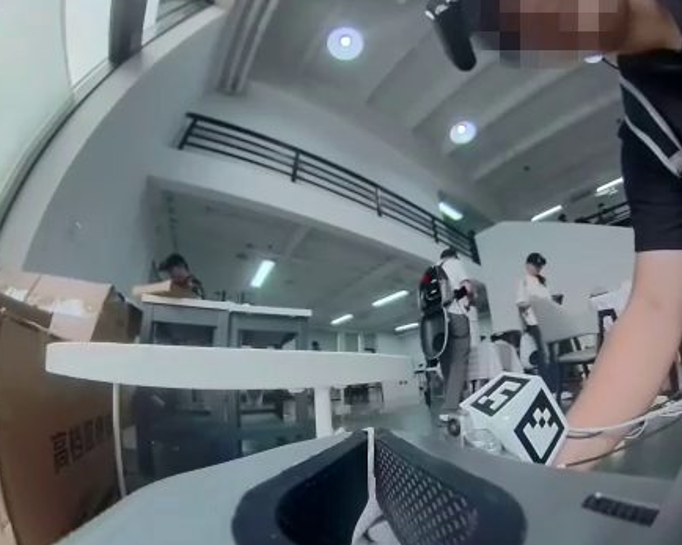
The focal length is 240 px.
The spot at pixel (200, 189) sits 2.550 m from the camera.
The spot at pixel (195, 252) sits 4.243 m from the camera.
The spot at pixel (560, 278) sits 3.410 m from the camera.
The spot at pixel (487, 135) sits 5.287 m from the camera.
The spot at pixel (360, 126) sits 4.620 m from the camera.
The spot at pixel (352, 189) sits 4.003 m from the camera.
